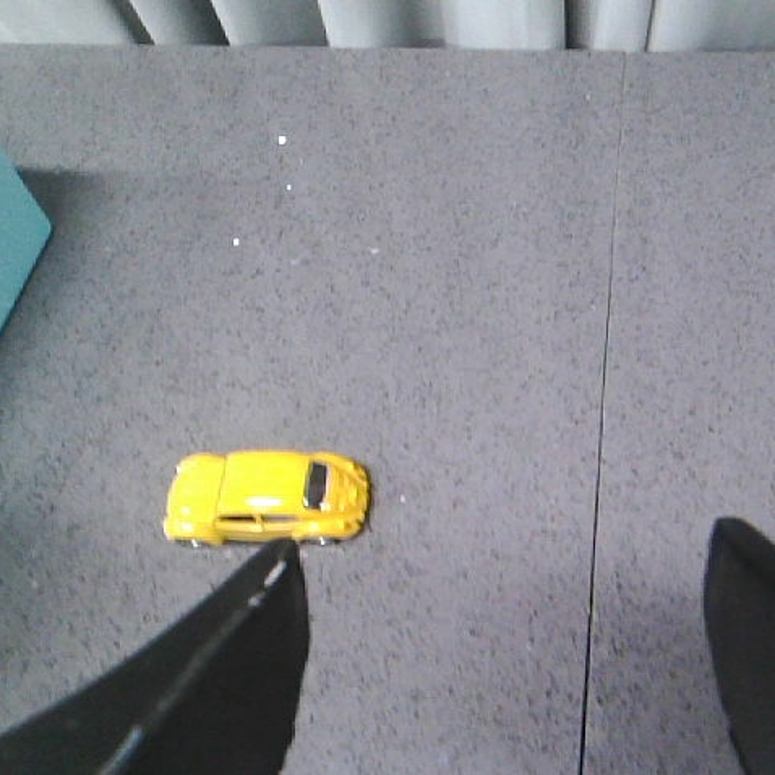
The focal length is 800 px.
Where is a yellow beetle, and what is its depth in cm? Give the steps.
Location: (268, 498)
Edges: (167, 497), (370, 497)
Span in the image = 370 - 167 = 203 px
True span: about 10.4 cm
Depth = focal length * true span / span in the image = 800 * 10.4 / 203 = 41.0 cm
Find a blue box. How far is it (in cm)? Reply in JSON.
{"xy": [8, 260], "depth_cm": 50.4}
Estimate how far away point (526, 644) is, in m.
0.39
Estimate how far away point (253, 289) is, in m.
0.51
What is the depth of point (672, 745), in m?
0.36
